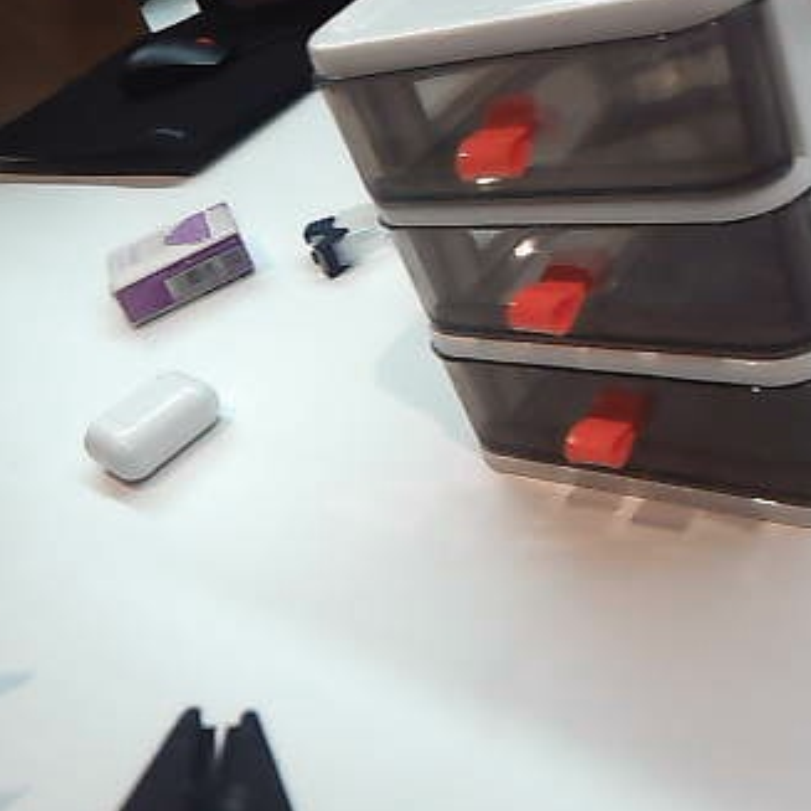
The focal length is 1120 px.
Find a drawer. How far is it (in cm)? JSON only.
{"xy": [787, 445], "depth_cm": 30.5}
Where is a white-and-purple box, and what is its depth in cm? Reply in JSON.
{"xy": [192, 259], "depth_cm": 59.4}
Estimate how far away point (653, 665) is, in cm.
29.4
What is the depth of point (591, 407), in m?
0.34
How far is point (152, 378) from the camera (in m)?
0.55
